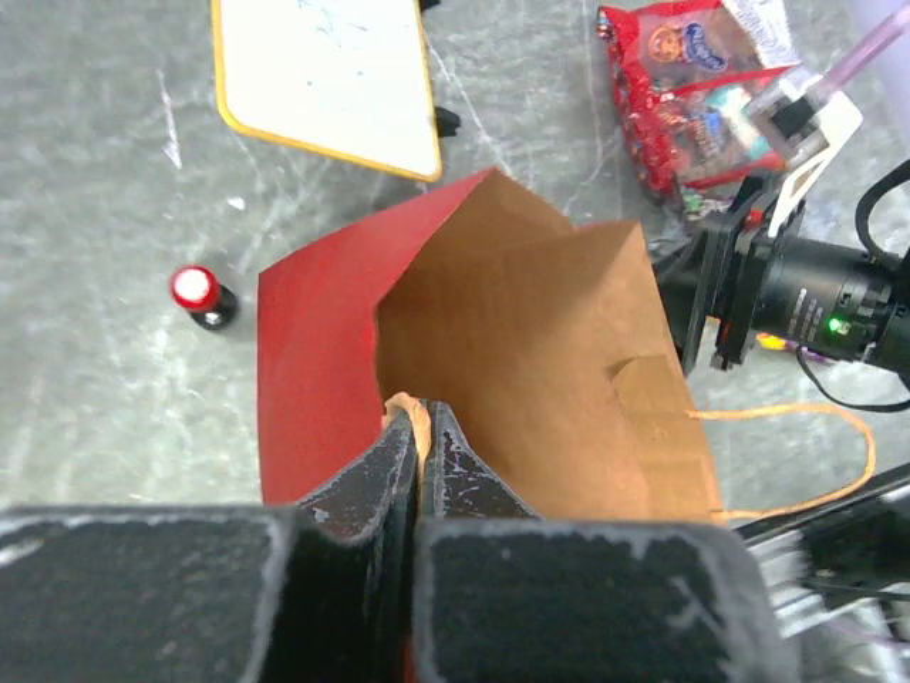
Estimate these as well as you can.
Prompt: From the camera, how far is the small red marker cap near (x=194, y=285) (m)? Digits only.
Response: 0.432

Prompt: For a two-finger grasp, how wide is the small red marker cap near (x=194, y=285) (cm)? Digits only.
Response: 3.8

